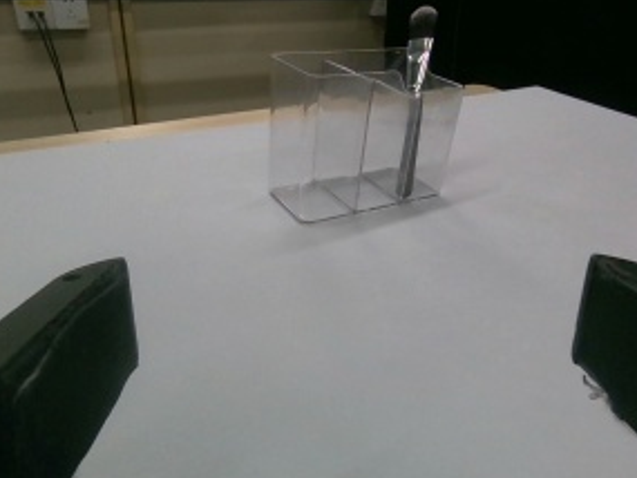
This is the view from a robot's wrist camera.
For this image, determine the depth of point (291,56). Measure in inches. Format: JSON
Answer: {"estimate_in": 12.7}
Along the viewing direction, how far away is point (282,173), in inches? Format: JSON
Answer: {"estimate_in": 13.4}
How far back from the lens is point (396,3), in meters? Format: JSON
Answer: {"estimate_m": 1.412}
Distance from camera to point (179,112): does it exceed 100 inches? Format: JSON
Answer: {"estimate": false}
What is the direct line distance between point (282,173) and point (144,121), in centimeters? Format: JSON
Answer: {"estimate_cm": 134.2}
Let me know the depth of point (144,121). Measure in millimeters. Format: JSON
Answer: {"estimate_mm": 1530}
